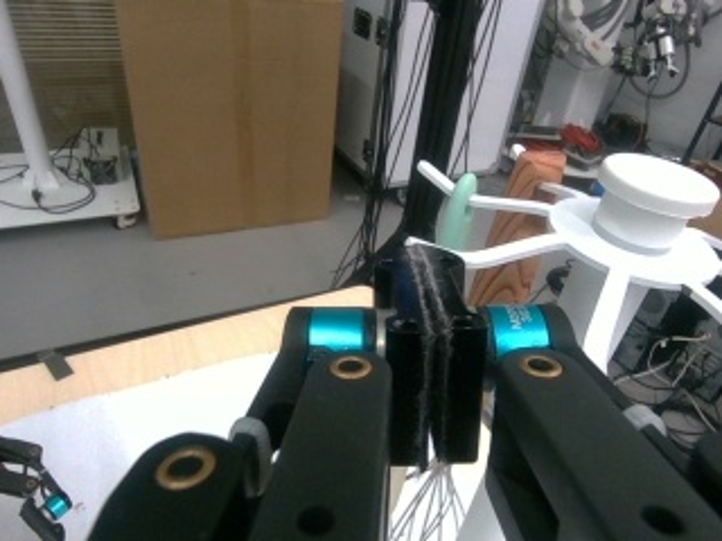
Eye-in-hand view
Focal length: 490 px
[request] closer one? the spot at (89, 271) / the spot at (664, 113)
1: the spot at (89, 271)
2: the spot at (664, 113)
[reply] 1
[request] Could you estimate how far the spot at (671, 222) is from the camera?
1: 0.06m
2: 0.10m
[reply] 2
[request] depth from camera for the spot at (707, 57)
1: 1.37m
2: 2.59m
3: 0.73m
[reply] 2
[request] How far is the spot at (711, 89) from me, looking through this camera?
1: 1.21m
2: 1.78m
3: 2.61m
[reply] 3
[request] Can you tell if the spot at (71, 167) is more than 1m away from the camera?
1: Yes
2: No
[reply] 1
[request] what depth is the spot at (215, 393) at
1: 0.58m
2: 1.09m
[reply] 1
